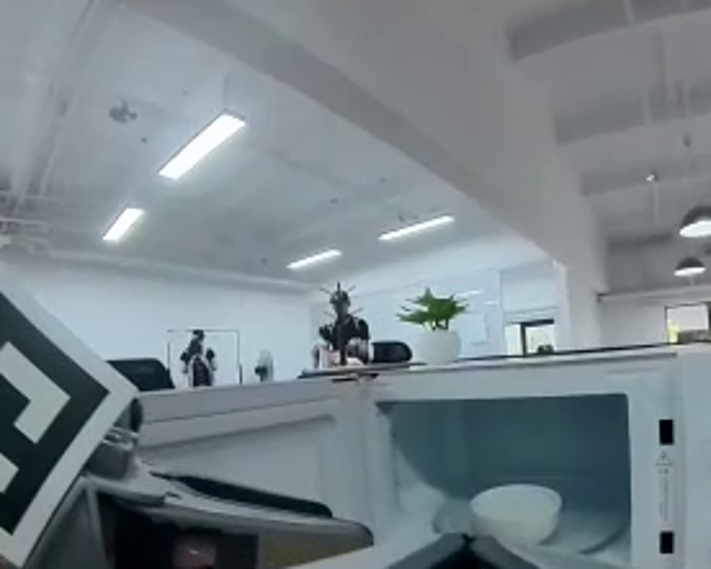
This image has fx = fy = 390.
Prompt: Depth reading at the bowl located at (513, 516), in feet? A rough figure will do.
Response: 1 foot

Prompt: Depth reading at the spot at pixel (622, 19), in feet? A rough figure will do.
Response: 8 feet

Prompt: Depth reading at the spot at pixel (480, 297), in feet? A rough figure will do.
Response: 17 feet

